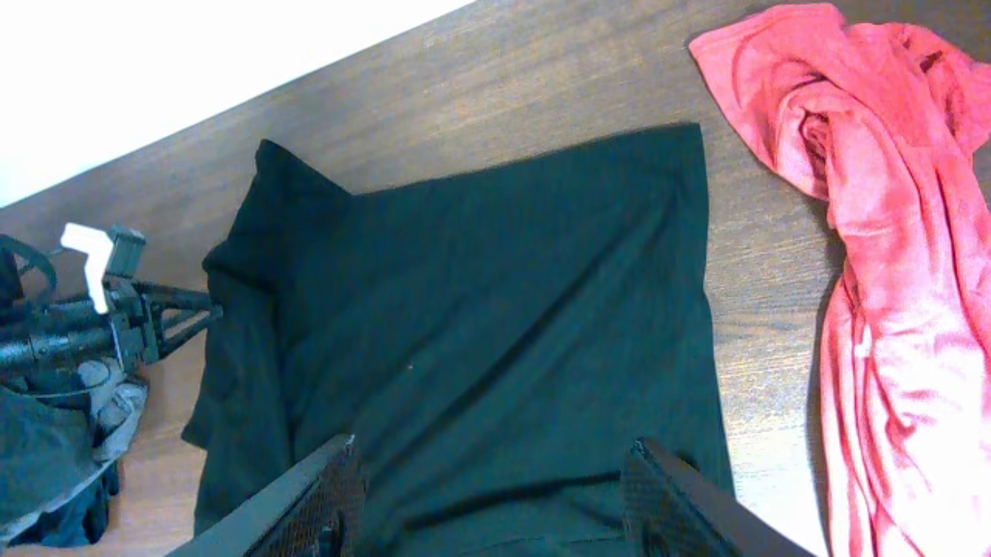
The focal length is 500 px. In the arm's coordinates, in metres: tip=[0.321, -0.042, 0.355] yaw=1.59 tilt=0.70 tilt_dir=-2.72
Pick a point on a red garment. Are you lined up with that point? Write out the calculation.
Red garment: pixel (855, 102)
Going straight down, the gripper lands at: (625, 401)
Gap right in the image ~ 0.181 m
Gap up in the image ~ 0.221 m
Image right, in the arm's axes = (cos(yaw), sin(yaw)) = (cos(1.59), sin(1.59)) = (-0.019, 1.000)
Image up, in the arm's axes = (-sin(yaw), cos(yaw)) = (-1.000, -0.019)
Move = gap right * image right + gap up * image up = 0.181 * (-0.019, 1.000) + 0.221 * (-1.000, -0.019) = (-0.224, 0.177) m
Goal = tip + move = (0.321, -0.042) + (-0.224, 0.177) = (0.097, 0.135) m
Length of the move = sqrt((-0.224)**2 + 0.177**2) = 0.285 m
Lined up (within 0.02 m)? 0.285 >= 0.02, so no
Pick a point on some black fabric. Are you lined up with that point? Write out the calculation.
Black fabric: pixel (466, 322)
Going straight down, the gripper lands at: (625, 401)
Gap right in the image ~ -0.147 m
Gap up in the image ~ 0.073 m
Image right, in the arm's axes = (cos(yaw), sin(yaw)) = (cos(1.59), sin(1.59)) = (-0.019, 1.000)
Image up, in the arm's axes = (-sin(yaw), cos(yaw)) = (-1.000, -0.019)
Move = gap right * image right + gap up * image up = -0.147 * (-0.019, 1.000) + 0.073 * (-1.000, -0.019) = (-0.070, -0.148) m
Goal = tip + move = (0.321, -0.042) + (-0.070, -0.148) = (0.251, -0.190) m
Length of the move = sqrt((-0.070)**2 + (-0.148)**2) = 0.164 m
Lined up (within 0.02 m)? 0.164 >= 0.02, so no
